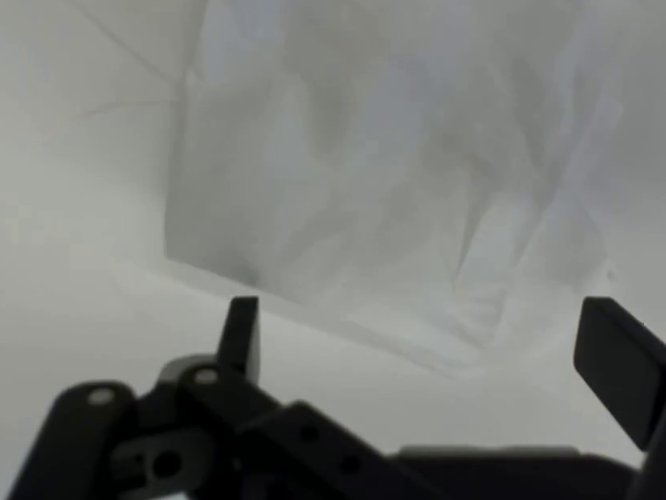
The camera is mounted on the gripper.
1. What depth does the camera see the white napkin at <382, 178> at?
Roughly 17.6 cm.
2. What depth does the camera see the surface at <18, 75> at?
Roughly 15.1 cm.
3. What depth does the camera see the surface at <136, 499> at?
Roughly 11.1 cm.
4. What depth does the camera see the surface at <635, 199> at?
Roughly 19.0 cm.
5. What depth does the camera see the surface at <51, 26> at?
Roughly 14.8 cm.
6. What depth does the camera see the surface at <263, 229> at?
Roughly 17.7 cm.
